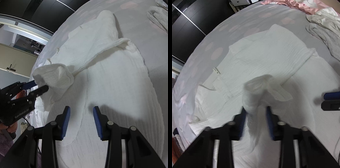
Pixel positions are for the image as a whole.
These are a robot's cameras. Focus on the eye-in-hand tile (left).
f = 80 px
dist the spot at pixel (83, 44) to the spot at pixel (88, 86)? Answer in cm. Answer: 12.8 cm
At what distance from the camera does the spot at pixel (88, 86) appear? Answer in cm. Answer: 16.8 cm
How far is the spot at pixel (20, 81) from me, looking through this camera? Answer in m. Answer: 1.435 m
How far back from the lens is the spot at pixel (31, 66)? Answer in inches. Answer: 66.0 in
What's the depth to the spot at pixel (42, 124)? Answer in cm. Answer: 28.6 cm
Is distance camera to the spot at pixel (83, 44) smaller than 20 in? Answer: yes
